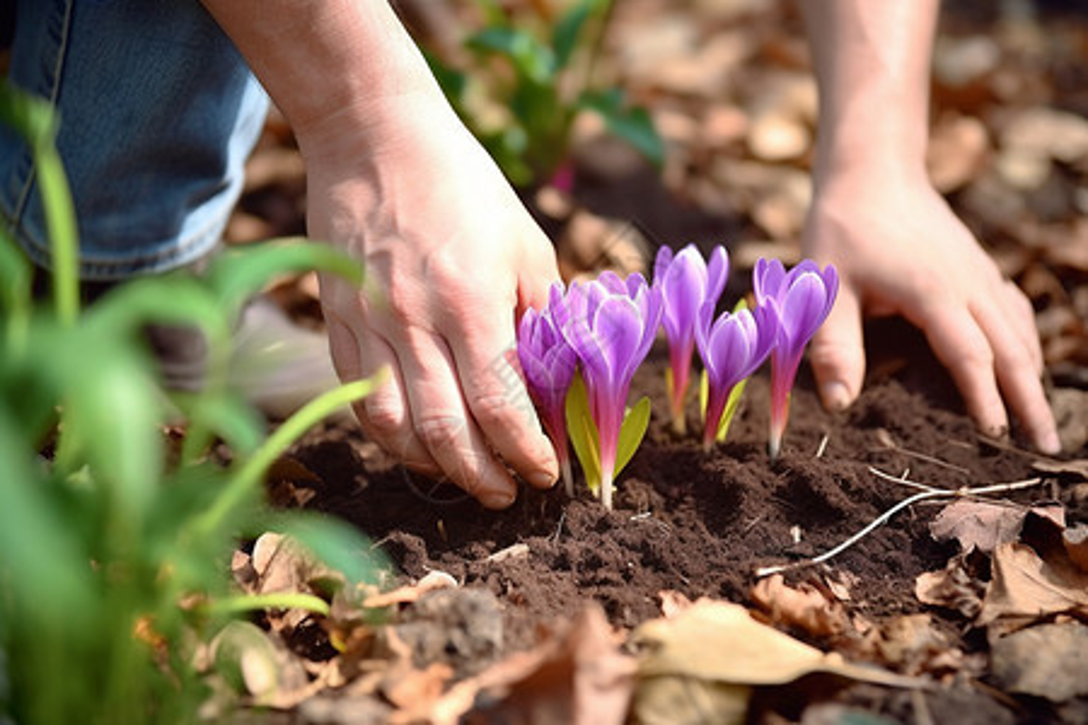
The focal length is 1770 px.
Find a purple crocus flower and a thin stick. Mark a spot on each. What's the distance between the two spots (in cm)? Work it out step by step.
Purple crocus flower: at (610, 351), depth ≈ 65.1 cm
Thin stick: at (895, 511), depth ≈ 68.1 cm
Offset in the image plane ≈ 12.6 cm
Depth offset = 68.1 - 65.1 = 3.0 cm
Total distance = sqrt(offset in the image plane^2 + depth offset^2) = sqrt(12.6^2 + 3.0^2) = 13.0 cm
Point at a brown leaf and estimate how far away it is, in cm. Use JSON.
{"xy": [736, 651], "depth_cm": 57.2}
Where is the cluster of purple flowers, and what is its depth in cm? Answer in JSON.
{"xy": [690, 325], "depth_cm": 69.4}
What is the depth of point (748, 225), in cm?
102.0
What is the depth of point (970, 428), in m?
0.76
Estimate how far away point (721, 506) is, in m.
0.68
